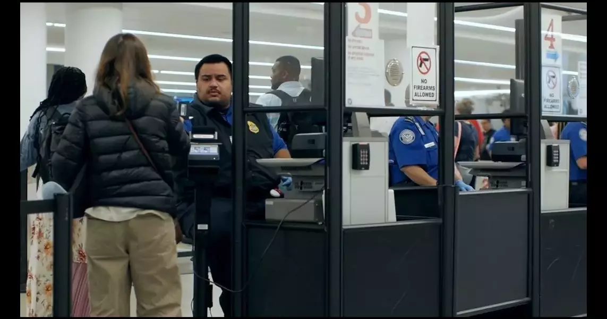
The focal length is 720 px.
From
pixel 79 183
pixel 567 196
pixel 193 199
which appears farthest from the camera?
pixel 567 196

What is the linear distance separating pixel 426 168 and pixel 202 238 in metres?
1.48

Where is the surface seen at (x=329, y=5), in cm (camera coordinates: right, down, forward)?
(11, -67, 313)

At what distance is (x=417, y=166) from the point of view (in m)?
4.18

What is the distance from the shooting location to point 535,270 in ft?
13.1

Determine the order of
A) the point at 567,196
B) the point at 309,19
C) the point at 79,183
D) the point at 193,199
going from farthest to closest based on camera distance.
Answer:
the point at 309,19 > the point at 567,196 > the point at 193,199 > the point at 79,183

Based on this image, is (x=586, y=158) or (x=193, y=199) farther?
(x=586, y=158)

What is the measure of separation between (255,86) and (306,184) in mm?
12919

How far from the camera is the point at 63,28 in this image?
431 inches

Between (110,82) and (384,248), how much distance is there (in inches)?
55.8

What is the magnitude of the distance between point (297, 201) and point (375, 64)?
2.34 feet

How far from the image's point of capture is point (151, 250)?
3111 mm

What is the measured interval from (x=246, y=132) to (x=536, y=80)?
174 cm

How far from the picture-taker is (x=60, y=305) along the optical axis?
279cm

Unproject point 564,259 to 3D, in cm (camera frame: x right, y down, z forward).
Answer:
(151, 58, 420)

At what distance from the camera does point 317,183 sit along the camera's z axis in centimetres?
342

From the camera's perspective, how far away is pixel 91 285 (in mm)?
3139

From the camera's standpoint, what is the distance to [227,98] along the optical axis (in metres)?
3.86

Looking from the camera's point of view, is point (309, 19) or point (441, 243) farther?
point (309, 19)

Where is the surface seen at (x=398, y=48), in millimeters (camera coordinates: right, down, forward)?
(491, -571, 3736)

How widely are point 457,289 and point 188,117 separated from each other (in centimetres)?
170

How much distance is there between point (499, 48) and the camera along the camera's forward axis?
1330 cm
